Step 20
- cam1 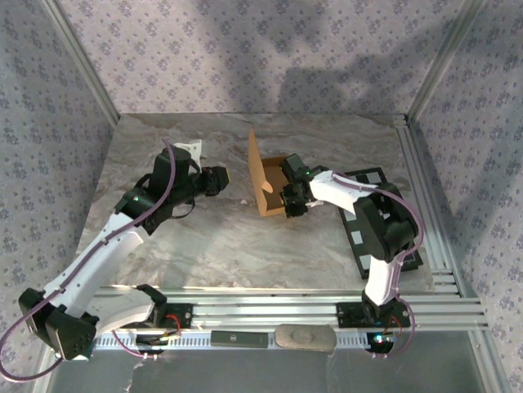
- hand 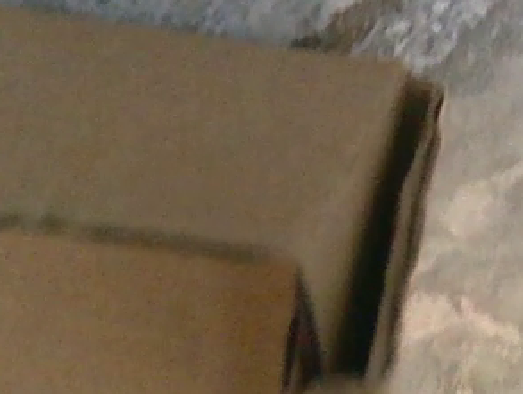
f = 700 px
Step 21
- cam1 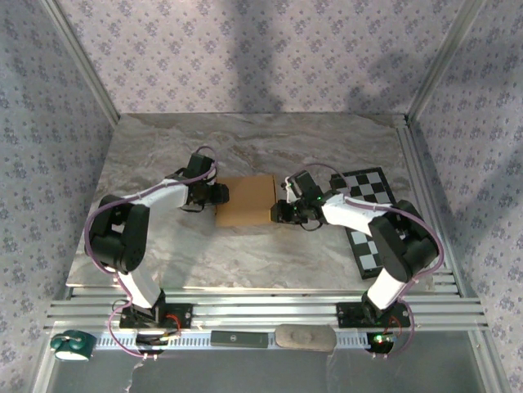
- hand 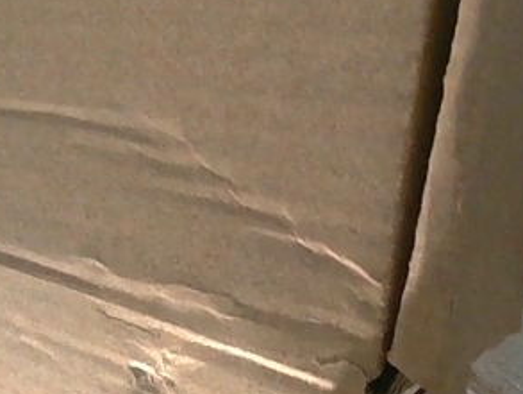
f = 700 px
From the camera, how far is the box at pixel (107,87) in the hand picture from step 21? I'd say 10.8 centimetres.
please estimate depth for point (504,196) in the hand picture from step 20 Point (504,196) in the hand picture from step 20 sits about 7.8 centimetres away.
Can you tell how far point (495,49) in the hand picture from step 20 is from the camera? Depth: 7.0 centimetres.
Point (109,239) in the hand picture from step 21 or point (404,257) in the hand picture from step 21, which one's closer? Point (404,257) in the hand picture from step 21 is closer to the camera.
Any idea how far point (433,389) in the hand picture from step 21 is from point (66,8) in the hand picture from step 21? Somewhere around 7.9 centimetres.
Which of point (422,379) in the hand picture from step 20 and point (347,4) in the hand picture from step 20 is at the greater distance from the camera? Probably point (422,379) in the hand picture from step 20.
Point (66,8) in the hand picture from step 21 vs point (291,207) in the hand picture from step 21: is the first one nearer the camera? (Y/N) N.
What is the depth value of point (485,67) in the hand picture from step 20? It's roughly 7.2 centimetres from the lens.
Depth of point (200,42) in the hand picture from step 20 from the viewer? 7.9 centimetres or so.
